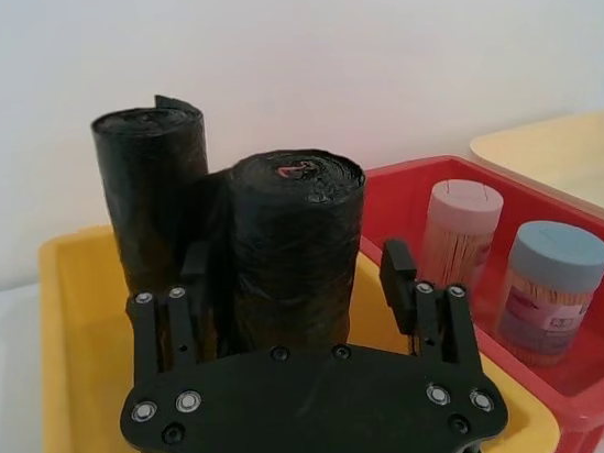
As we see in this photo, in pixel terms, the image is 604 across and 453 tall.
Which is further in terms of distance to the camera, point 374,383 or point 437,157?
point 437,157

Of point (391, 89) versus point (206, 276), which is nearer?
point (206, 276)

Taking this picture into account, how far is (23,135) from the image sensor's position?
33.4 cm

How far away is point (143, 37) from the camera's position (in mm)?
338

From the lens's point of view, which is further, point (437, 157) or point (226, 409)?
point (437, 157)

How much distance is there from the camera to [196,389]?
11.1 cm

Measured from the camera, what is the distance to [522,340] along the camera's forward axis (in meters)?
0.30

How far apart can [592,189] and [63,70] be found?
661 millimetres

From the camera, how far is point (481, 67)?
1.682ft

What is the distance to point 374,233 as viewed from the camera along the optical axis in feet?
1.50

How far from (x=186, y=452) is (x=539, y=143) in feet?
2.01

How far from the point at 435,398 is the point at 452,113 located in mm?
469

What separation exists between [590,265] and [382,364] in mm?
208

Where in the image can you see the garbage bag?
(294, 214)

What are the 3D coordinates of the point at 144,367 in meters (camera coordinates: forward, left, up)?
(0.130, 0.047, -0.043)

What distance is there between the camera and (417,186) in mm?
470

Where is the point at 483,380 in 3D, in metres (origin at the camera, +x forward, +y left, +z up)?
(0.115, -0.048, -0.041)

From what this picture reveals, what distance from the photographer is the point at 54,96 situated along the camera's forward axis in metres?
0.33
